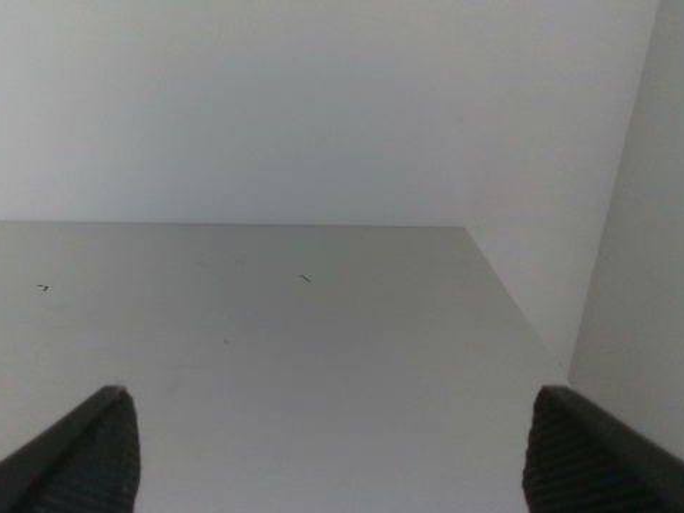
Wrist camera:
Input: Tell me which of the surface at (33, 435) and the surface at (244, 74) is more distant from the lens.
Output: The surface at (244, 74).
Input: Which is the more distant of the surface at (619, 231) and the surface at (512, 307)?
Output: The surface at (619, 231).
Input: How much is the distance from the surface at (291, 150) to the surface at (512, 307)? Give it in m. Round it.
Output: 0.25m.
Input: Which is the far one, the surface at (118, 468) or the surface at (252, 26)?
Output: The surface at (252, 26).
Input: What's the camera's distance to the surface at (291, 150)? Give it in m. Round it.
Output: 0.62m.
